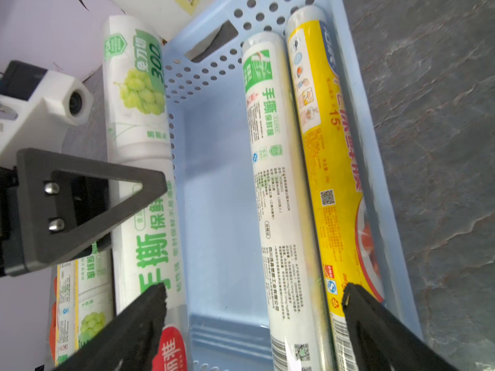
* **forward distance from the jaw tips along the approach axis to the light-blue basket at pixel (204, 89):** 24.3 cm.
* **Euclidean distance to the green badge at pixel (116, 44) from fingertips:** 20.1 cm.
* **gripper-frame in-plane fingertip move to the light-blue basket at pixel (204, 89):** Left: 6.6 cm / up: 6.6 cm.
